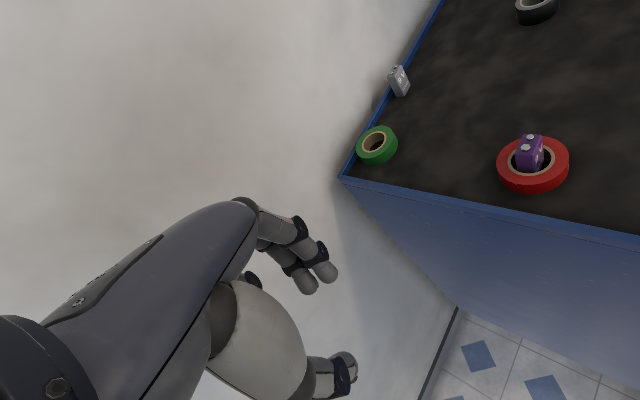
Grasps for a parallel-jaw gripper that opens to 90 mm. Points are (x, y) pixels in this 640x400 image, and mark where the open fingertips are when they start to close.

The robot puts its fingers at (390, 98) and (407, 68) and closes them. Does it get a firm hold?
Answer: Yes

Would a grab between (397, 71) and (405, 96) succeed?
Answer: No

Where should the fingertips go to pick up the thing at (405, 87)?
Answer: [[391, 100], [411, 66]]

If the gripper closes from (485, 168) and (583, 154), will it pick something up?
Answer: Yes

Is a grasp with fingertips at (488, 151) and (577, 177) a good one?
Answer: Yes

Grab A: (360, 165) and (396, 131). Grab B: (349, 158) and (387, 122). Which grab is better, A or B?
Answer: A

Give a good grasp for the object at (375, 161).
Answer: [[362, 167], [394, 129]]

